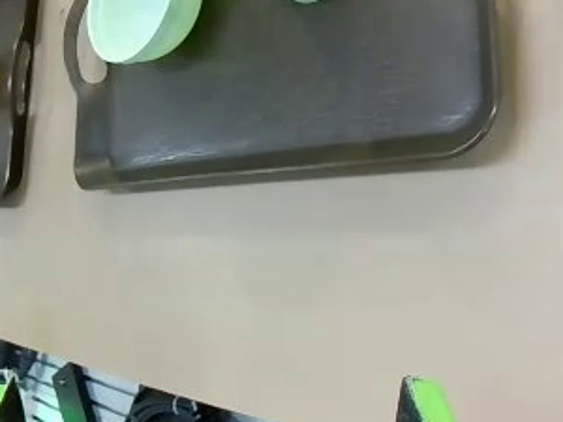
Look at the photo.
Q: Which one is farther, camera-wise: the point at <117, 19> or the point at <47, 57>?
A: the point at <47, 57>
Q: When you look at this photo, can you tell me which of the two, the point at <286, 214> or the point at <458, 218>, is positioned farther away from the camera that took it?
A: the point at <286, 214>
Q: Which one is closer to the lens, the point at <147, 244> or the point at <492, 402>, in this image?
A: the point at <492, 402>
